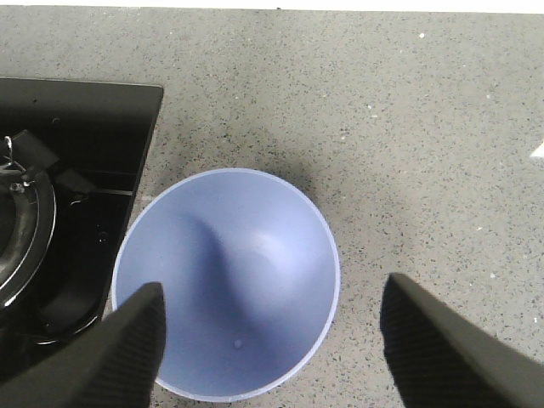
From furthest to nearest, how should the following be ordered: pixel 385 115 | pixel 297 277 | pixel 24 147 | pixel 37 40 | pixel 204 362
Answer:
1. pixel 37 40
2. pixel 385 115
3. pixel 24 147
4. pixel 297 277
5. pixel 204 362

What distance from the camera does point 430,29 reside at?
418 millimetres

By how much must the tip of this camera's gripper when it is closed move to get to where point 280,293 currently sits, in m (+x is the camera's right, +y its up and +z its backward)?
(0.003, -0.044, -0.205)

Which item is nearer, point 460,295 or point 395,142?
point 460,295

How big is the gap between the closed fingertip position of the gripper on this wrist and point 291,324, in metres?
0.189

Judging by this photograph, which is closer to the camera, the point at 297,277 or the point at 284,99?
the point at 297,277

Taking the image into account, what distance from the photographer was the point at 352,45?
421 millimetres

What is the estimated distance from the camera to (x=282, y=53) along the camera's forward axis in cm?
42.7

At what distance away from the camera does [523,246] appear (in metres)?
0.330

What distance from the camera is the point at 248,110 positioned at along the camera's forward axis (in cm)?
40.5

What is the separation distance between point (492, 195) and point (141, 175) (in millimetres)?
307

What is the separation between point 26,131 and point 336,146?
26.0 centimetres

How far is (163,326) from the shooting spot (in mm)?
109

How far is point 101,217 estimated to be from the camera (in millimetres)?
372

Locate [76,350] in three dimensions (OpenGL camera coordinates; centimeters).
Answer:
(-3.8, -2.9, -7.9)

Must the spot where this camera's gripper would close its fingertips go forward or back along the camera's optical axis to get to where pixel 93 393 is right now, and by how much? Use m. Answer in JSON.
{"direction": "back", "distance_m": 0.046}

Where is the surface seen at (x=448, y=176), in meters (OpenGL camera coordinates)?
(0.148, 0.016, -0.358)

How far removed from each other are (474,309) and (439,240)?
0.057m

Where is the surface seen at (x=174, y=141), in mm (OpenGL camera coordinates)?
(-97, 51, -400)

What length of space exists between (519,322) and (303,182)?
0.645 ft

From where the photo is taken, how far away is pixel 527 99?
0.379 metres

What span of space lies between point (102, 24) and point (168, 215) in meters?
0.285

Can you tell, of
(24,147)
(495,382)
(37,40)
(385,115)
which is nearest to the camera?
(495,382)

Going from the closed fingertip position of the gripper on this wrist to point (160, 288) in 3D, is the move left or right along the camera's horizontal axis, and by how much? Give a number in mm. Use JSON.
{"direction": "left", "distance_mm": 31}

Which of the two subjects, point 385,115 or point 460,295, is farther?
point 385,115

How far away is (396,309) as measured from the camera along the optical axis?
10.4 cm

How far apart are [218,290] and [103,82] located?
252 millimetres
